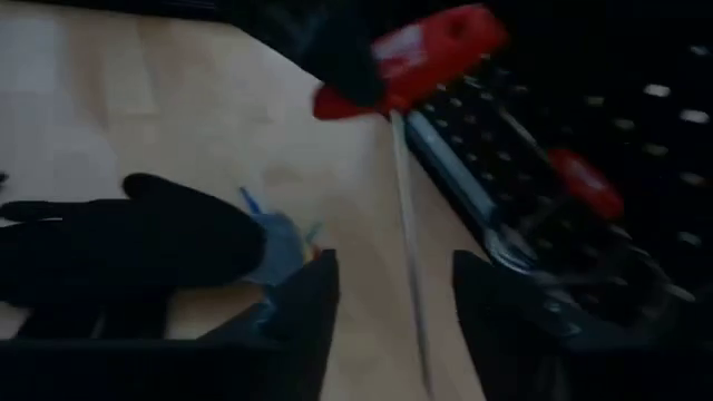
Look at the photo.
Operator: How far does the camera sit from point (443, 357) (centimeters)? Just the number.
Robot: 31.1
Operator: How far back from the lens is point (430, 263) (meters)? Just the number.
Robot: 0.377
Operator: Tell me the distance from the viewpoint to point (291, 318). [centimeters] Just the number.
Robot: 6.6
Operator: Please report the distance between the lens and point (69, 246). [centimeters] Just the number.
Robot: 23.8
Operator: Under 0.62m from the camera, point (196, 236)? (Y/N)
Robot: Y
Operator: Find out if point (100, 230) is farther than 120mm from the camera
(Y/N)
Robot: Y
